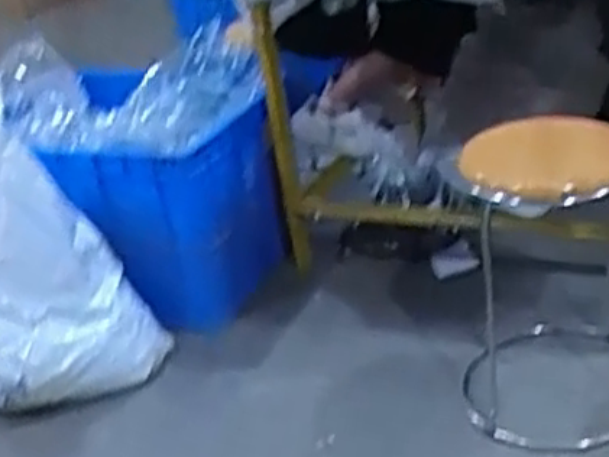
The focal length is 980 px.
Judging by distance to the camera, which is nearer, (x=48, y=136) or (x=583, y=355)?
(x=583, y=355)

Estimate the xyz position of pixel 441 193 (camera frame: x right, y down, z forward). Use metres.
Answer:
(0.294, -0.075, 2.082)

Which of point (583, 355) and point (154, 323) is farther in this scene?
point (154, 323)

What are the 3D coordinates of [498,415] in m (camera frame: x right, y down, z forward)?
(0.331, 0.321, 1.662)

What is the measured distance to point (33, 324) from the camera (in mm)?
1816

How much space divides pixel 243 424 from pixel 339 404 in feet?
0.656

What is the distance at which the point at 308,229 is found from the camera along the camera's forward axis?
7.498 ft

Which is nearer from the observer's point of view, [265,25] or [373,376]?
[373,376]

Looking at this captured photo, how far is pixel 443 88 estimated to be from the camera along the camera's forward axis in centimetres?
269.5

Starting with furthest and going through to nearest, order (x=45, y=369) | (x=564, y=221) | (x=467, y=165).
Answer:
(x=564, y=221) > (x=45, y=369) > (x=467, y=165)

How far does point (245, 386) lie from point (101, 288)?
32.7 centimetres

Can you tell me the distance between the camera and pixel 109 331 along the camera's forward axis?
1.935 meters

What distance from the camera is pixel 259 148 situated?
2225mm

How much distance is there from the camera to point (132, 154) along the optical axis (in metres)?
2.079

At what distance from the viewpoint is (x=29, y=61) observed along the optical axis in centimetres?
257.4

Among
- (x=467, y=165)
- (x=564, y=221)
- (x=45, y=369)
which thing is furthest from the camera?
(x=564, y=221)

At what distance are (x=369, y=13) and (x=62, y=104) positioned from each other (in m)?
0.778

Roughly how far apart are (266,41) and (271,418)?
2.628ft

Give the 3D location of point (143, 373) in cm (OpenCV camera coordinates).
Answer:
(-30.8, 28.3, 200.4)

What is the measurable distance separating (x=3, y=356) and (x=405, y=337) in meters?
0.726

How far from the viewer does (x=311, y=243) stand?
2.372 meters

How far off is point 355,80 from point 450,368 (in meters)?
1.050

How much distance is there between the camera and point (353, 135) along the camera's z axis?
2250mm
